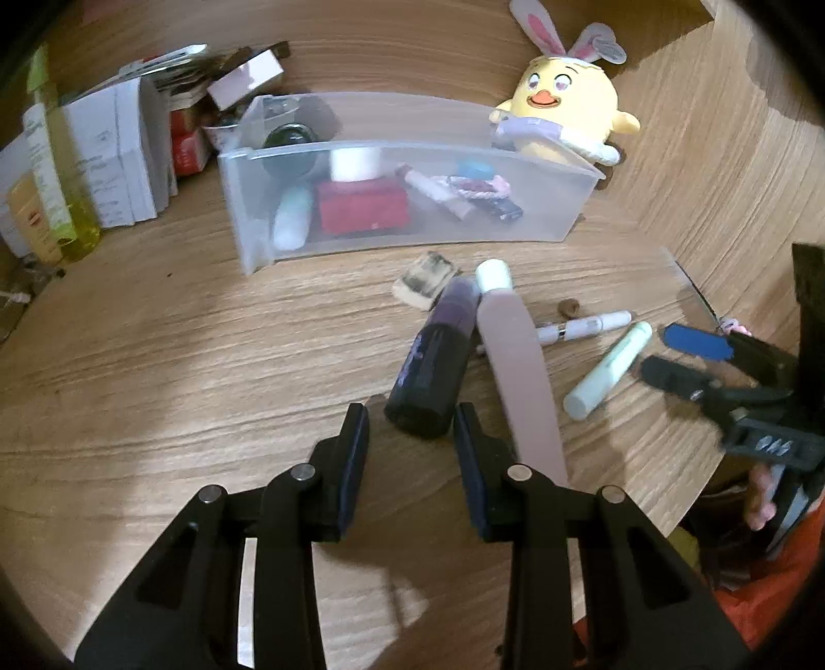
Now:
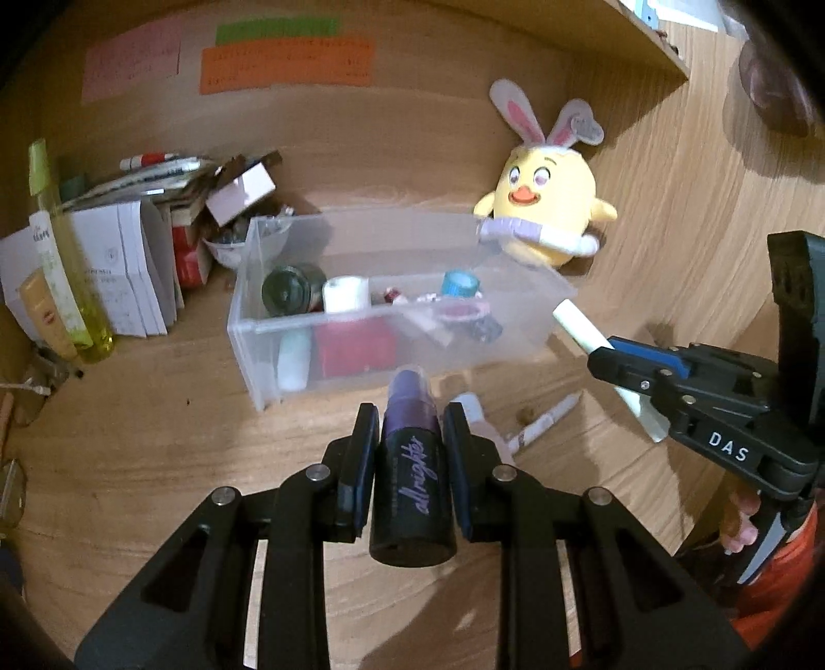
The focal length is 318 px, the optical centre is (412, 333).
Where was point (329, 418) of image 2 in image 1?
[328, 278]
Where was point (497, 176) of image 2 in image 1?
[515, 83]
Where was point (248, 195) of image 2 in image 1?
[253, 79]
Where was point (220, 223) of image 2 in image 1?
[222, 107]
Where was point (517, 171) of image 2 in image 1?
[536, 77]
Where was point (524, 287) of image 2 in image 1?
[545, 175]
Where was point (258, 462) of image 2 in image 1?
[239, 327]
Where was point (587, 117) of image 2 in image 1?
[609, 39]
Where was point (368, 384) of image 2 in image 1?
[375, 244]
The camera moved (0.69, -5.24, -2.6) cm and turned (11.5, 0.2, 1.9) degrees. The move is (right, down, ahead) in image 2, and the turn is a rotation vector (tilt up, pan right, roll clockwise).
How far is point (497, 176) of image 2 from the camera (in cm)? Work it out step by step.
Match in image 1: (515, 83)
Lens distortion: too large to triangulate
Estimated depth ≈ 44.5 cm
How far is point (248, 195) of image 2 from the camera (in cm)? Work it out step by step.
Match in image 1: (253, 79)
Lens distortion: too large to triangulate
Estimated depth ≈ 27.1 cm
